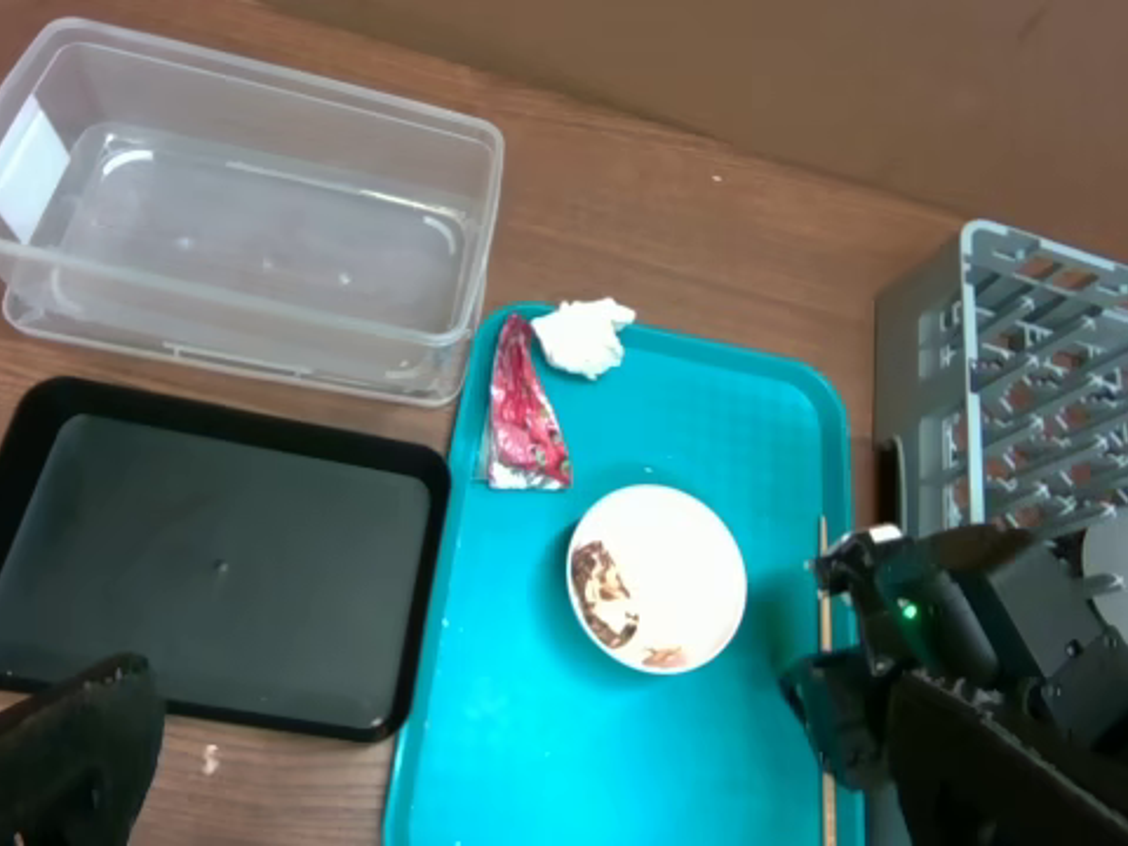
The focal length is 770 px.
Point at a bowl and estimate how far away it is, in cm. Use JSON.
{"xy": [654, 553], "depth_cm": 52.3}
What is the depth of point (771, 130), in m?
0.697
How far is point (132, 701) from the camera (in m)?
0.089
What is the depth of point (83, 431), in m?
0.494
